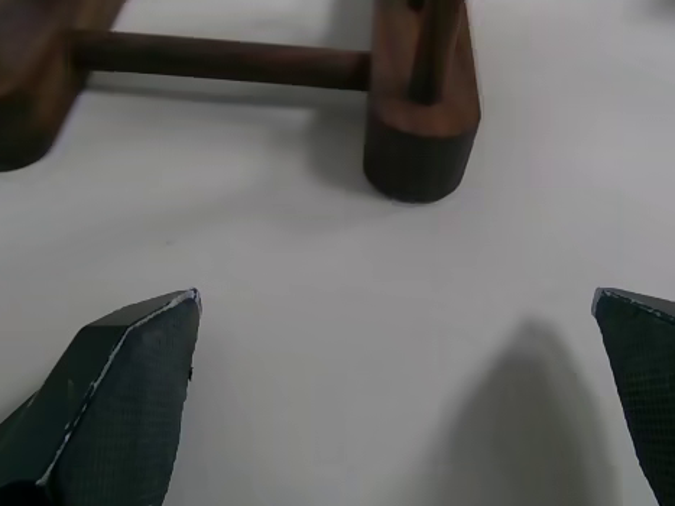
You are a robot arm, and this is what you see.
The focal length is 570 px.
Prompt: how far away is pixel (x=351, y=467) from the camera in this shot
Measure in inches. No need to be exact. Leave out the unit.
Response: 4

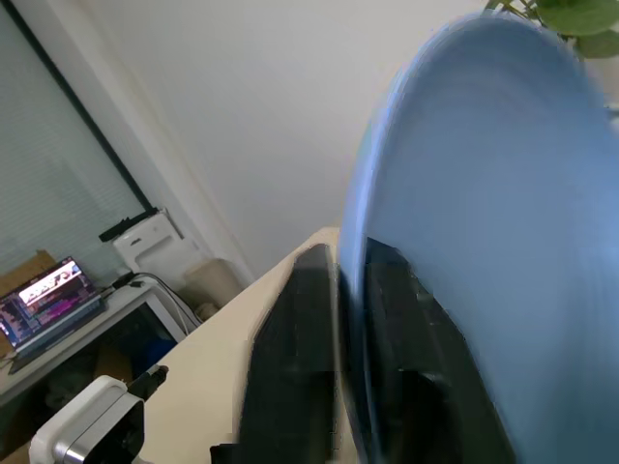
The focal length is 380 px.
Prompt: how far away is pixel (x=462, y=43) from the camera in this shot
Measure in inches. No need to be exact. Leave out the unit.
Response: 4

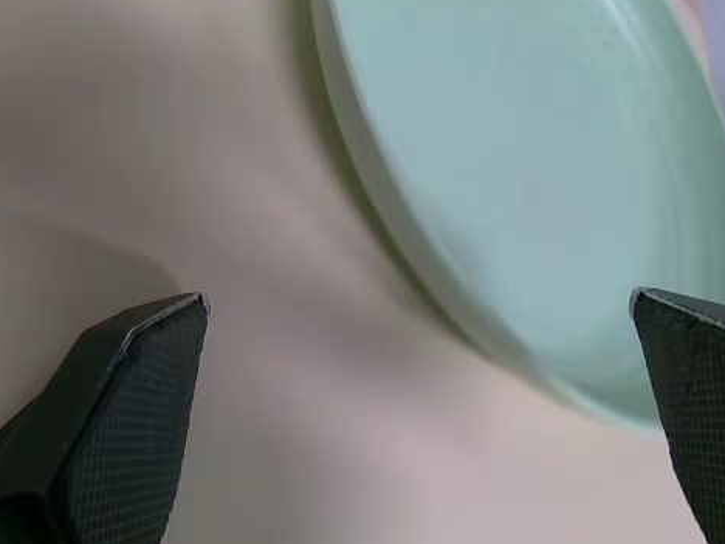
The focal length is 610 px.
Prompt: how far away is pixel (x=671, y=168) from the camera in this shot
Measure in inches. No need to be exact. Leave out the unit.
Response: 9

